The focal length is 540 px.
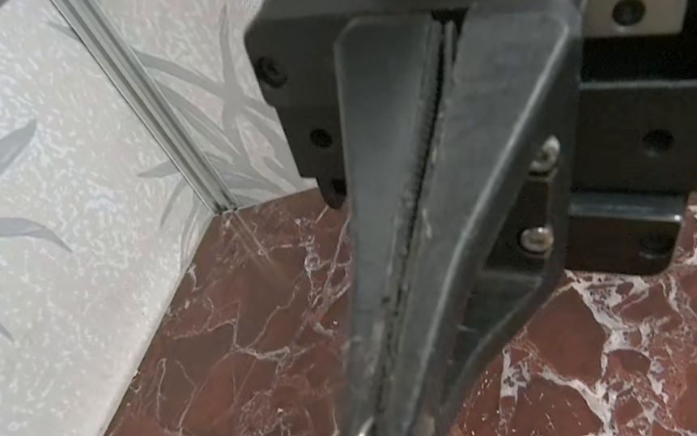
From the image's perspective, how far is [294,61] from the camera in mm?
131

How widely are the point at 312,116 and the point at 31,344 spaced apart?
597mm

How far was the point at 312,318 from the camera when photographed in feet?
1.907

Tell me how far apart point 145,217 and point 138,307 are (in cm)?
12.6

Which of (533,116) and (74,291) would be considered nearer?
(533,116)

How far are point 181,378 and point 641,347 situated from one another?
473 millimetres

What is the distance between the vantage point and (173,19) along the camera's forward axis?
75.8 cm

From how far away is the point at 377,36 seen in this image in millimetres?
113

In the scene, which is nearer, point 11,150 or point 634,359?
point 634,359

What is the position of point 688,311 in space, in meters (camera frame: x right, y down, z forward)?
(0.253, 0.066, 0.394)

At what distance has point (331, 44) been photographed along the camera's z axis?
12.5cm

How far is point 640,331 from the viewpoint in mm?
399

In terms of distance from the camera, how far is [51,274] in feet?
2.132

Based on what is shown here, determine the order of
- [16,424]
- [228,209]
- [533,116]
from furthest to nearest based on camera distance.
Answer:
[228,209] > [16,424] > [533,116]

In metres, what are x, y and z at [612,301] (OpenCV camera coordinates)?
(0.213, 0.064, 0.430)

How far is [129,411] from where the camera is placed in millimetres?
612

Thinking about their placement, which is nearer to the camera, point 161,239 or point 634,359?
point 634,359

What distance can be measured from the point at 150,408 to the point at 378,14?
0.584 metres

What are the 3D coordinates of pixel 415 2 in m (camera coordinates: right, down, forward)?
(0.014, -0.040, 0.118)

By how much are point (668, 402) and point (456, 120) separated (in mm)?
349

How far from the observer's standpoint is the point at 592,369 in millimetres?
393

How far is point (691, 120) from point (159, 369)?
0.634 meters

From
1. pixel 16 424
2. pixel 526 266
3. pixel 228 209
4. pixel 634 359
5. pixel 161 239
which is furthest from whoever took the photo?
pixel 228 209
